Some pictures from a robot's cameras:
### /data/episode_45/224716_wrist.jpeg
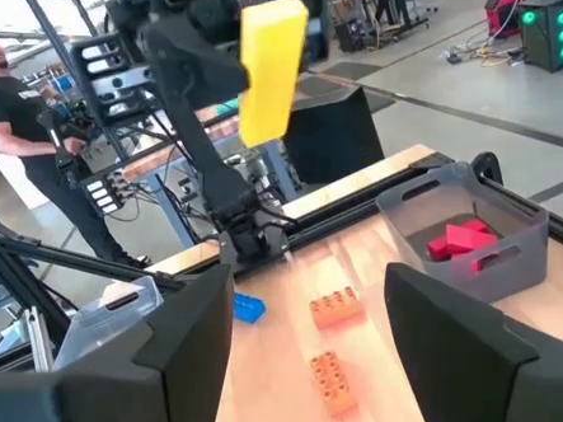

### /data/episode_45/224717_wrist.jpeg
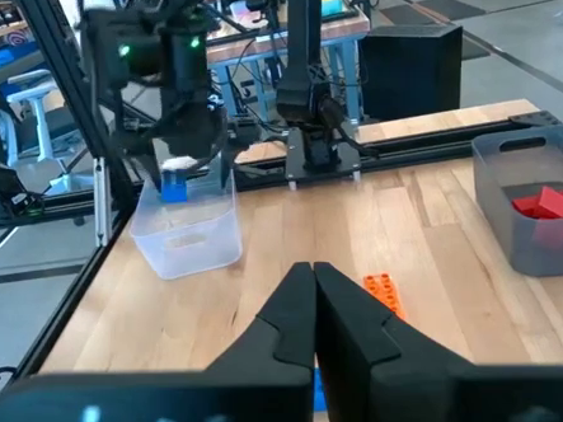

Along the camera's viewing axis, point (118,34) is 15.3 in out.
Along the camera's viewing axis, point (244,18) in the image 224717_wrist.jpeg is 79.2 in out.
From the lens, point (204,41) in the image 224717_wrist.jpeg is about 17.4 in away.
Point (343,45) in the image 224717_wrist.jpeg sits 74.7 in from the camera.
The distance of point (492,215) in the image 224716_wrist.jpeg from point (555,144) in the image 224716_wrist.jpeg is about 83.3 in.
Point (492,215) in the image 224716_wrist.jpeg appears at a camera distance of 22.4 in.
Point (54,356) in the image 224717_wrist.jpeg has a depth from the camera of 18.9 in.
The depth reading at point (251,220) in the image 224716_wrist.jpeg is 27.6 in.
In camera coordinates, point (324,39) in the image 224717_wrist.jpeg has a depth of 69.4 in.
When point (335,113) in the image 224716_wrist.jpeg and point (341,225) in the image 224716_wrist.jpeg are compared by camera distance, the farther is point (335,113) in the image 224716_wrist.jpeg.
